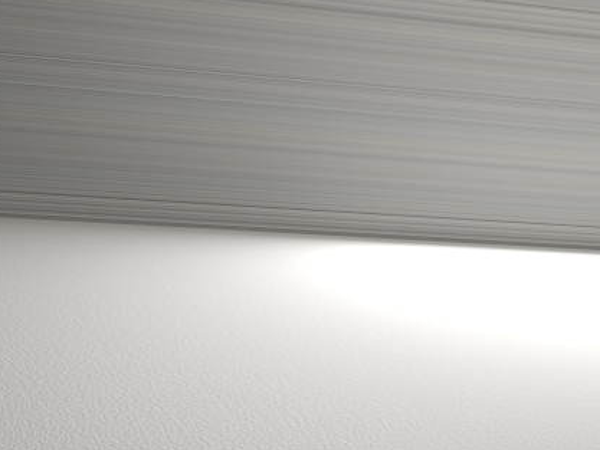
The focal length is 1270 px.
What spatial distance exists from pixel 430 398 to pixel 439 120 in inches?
95.5

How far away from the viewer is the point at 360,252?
4.61 meters

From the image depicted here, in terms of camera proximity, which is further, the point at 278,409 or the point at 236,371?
the point at 236,371

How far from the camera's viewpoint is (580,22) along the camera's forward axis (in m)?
5.14

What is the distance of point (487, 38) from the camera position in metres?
5.02

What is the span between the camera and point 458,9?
16.3 feet

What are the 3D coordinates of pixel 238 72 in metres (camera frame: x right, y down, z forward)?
(-0.23, -0.57, 4.72)

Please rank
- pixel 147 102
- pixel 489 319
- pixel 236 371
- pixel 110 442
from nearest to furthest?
pixel 110 442 < pixel 236 371 < pixel 489 319 < pixel 147 102

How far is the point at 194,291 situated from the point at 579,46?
2.29 metres

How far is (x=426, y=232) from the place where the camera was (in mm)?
5078

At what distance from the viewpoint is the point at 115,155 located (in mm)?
4628

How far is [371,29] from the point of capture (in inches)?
192

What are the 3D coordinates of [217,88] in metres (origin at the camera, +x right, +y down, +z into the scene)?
(-0.31, -0.51, 4.71)

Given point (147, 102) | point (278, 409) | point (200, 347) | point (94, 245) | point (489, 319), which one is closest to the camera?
point (278, 409)

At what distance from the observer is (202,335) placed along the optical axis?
3.07 meters

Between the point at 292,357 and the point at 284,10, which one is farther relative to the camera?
the point at 284,10

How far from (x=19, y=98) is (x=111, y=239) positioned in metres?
0.64

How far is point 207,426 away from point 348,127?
8.74 feet

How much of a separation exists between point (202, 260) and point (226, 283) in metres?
0.36

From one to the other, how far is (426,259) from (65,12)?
1569 mm

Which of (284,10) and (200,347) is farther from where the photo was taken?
(284,10)

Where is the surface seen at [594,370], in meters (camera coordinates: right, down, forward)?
(0.71, 0.35, 3.17)

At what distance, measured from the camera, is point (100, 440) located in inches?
87.2
